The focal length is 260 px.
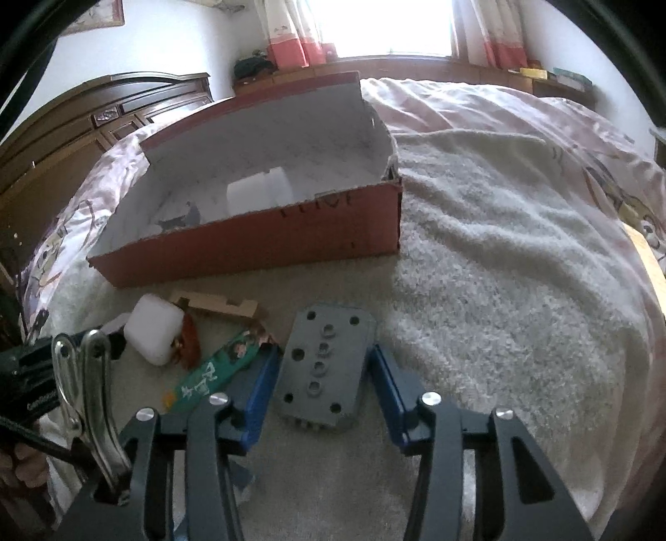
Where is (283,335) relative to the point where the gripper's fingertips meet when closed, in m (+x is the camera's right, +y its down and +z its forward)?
(-0.023, -0.008, 0.009)

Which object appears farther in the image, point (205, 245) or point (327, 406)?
point (205, 245)

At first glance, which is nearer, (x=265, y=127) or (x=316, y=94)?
(x=316, y=94)

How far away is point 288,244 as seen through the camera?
0.151m

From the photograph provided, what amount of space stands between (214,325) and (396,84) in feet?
1.744

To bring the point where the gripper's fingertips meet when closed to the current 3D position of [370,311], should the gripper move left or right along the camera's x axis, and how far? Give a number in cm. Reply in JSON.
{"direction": "right", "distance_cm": 2.5}

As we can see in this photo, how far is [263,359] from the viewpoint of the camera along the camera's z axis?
10.4cm

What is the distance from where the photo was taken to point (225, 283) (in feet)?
0.565

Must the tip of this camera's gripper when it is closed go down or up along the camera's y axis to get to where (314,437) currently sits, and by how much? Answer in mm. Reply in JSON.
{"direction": "down", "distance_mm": 33}

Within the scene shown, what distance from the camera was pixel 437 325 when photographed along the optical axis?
12.3 cm

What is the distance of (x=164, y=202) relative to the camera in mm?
285

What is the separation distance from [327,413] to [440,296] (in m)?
0.087

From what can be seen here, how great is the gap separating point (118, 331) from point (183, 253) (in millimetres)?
91

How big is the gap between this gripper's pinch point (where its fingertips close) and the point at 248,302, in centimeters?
5.3

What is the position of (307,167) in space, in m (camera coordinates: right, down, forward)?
(-0.015, -0.119, 0.241)

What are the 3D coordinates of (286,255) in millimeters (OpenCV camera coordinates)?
(-23, -18, 159)

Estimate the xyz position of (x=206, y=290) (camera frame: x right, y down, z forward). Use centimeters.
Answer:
(-8.4, 0.4, 17.2)

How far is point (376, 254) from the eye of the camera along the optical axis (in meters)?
0.156

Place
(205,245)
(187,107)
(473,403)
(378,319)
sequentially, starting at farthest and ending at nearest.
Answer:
(187,107)
(205,245)
(378,319)
(473,403)

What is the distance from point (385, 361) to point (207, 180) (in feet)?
0.999

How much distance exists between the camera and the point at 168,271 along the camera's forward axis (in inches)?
7.06

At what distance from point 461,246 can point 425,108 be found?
281mm

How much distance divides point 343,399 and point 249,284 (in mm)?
100

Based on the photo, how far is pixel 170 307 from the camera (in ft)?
0.481

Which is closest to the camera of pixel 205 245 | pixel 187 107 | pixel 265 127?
pixel 205 245

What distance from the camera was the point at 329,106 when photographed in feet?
0.694

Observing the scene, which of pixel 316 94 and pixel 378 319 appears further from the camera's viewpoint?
pixel 316 94
